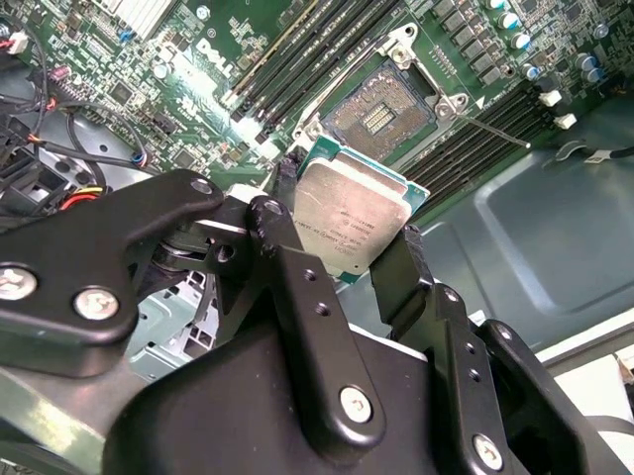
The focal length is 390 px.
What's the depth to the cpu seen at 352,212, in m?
I'd say 0.150 meters.

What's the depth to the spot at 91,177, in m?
I'd say 0.275 meters.

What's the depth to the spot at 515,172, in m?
I'd say 0.277 meters.

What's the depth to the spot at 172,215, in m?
I'd say 0.094 meters.

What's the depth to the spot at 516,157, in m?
I'd say 0.275 meters.

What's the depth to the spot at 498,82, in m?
I'd say 0.248 meters.

